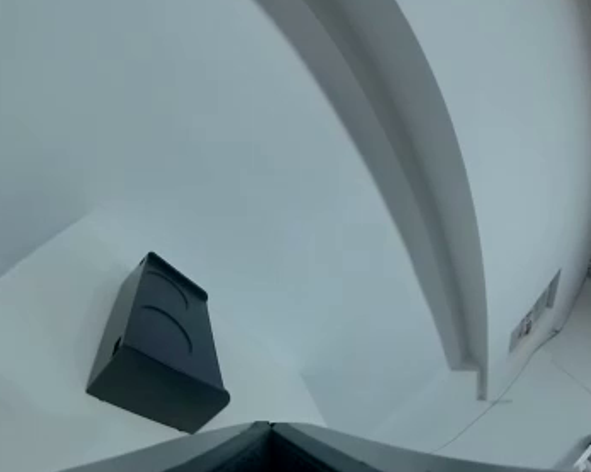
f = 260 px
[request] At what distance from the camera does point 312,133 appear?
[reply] about 0.566 metres
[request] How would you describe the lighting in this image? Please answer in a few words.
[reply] Dim, with a cool bluish cast
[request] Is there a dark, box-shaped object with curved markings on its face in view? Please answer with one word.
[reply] Yes
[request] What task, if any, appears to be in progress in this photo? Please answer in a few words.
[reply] No clear task is visible
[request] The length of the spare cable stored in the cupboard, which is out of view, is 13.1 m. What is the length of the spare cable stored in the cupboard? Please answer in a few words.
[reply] 13.1 m
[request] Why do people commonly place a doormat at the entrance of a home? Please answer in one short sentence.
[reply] A doormat helps to remove dirt and moisture from shoes before people enter.
